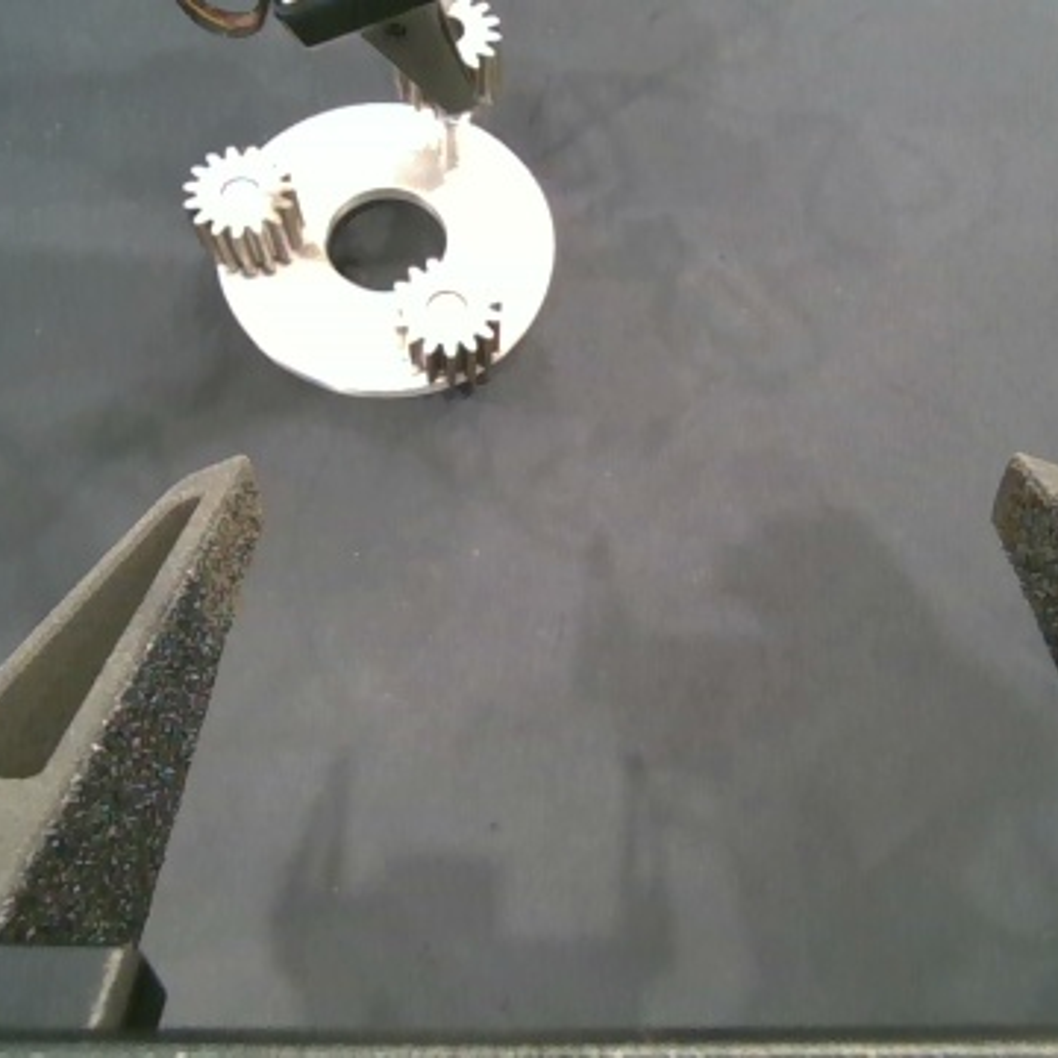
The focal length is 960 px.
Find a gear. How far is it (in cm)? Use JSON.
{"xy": [242, 195], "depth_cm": 36.7}
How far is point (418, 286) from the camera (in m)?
0.355
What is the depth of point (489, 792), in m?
0.338
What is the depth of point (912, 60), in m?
0.452
